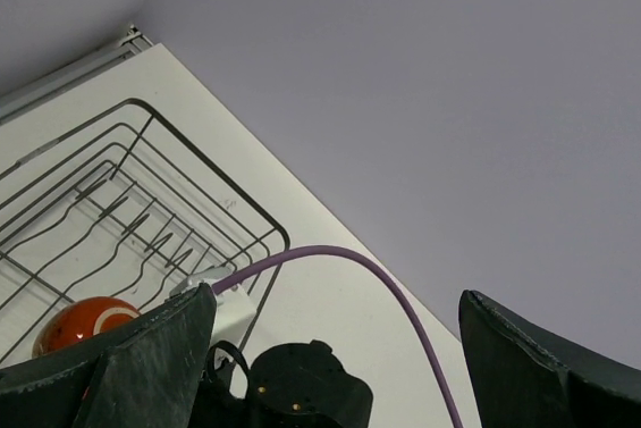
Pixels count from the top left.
How far past the fingertips, in the pointing direction, is the mug at pixel (83,321)? Use mm. Just the number.
Answer:
83
Is the mug at pixel (83,321) on the left or right of the gripper as seen in the photo?
Answer:
left
